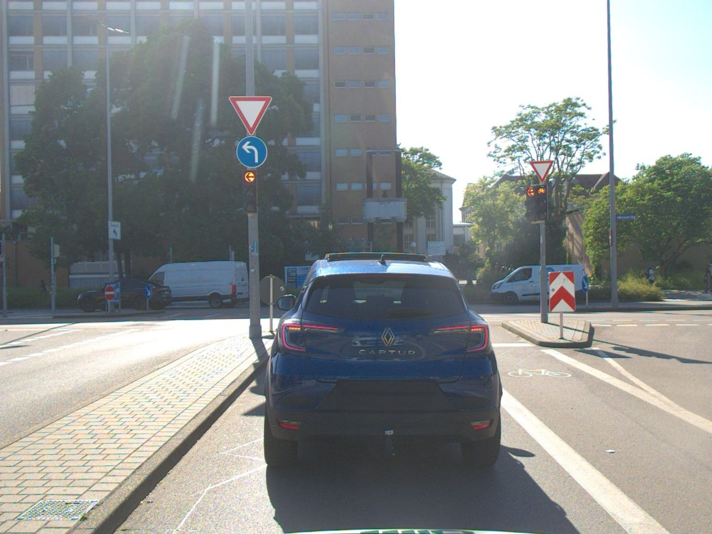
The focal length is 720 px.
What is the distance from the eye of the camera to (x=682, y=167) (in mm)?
42477

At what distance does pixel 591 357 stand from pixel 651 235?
3416 cm

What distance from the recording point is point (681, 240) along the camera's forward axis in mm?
44739

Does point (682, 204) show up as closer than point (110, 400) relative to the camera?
No

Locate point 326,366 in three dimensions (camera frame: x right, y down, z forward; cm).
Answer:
(-20, 66, 497)

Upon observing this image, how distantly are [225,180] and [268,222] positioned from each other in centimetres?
419

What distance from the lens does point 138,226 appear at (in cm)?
4909

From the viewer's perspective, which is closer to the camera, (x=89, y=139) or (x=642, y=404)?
(x=642, y=404)

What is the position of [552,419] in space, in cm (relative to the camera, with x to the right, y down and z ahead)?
(197, 146, 719)

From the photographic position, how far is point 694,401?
8074 mm

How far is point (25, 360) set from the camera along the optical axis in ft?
41.5

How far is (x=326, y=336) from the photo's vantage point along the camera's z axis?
16.5 feet

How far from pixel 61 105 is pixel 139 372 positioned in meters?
45.4

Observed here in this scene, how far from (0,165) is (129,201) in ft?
125

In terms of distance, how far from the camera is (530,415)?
23.9ft

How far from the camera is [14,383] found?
32.9 feet

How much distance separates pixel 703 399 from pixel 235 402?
5378mm

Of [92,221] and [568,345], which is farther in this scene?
[92,221]

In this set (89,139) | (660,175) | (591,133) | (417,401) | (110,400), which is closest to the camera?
(417,401)

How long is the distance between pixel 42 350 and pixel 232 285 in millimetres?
25402

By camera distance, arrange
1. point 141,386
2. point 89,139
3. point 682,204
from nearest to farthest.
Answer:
point 141,386
point 682,204
point 89,139

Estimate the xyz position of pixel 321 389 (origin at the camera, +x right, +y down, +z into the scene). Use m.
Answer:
(-0.24, 0.80, 4.95)

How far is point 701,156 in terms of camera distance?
46853 millimetres
